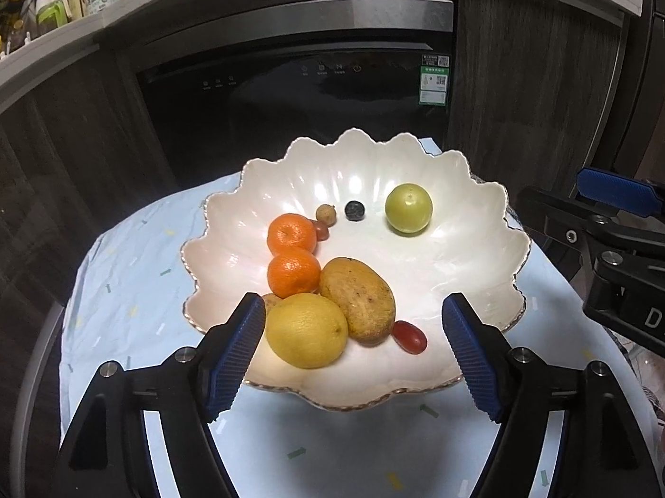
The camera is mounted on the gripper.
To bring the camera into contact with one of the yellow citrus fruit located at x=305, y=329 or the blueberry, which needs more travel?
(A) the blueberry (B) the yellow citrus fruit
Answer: A
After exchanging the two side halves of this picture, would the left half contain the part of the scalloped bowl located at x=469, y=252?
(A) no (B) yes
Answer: B
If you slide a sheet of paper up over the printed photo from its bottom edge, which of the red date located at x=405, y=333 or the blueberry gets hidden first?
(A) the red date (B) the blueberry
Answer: A
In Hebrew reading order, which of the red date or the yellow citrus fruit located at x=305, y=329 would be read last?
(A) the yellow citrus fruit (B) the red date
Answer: A
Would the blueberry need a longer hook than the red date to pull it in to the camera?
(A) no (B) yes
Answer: B
